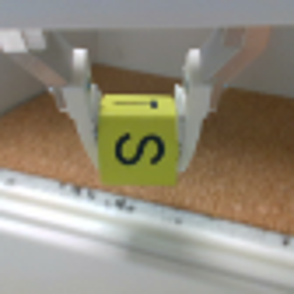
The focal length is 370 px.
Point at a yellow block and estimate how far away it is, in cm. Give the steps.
Position in the image: (138, 145)
Opposite edges: (99, 140), (176, 140)
Span in the image = 176 - 99 = 77 px
Real span ≈ 3.5 cm
Distance from the camera = focal length * real span / span in the image = 370 * 3.5 / 77 = 16.8 cm
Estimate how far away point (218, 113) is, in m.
0.393
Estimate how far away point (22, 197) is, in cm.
24.2
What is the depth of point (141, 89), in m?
0.440
